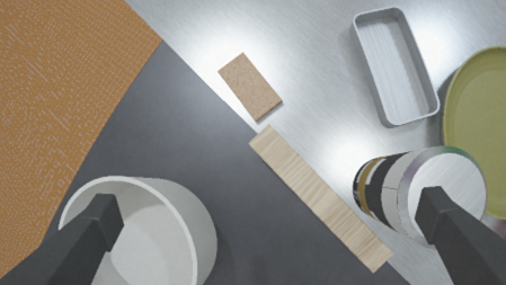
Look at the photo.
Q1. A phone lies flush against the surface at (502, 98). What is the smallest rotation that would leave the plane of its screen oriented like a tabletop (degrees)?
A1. 0 degrees

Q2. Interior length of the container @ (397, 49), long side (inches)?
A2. 4.0 inches

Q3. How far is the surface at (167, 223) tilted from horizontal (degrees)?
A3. 0 degrees

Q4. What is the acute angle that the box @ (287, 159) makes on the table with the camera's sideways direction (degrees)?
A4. 47 degrees

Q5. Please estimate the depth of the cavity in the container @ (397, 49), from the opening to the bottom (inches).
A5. 0.8 inches

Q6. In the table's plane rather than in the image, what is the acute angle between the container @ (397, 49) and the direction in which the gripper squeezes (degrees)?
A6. 76 degrees

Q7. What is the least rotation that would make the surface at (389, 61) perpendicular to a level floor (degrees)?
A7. 90 degrees

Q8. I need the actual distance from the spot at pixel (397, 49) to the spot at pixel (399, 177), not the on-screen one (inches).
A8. 6.9 inches

